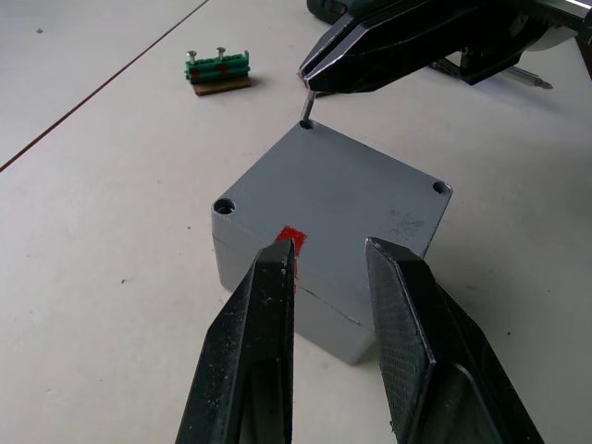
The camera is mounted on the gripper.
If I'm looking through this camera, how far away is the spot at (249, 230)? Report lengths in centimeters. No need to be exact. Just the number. 13
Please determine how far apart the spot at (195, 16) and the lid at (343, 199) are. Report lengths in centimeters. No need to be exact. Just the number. 29
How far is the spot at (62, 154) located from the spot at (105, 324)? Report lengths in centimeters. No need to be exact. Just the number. 12
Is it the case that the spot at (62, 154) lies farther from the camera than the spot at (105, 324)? Yes
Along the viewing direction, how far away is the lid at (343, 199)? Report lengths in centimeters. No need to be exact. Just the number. 15
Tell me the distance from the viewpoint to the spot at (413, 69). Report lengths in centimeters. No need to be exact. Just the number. 14
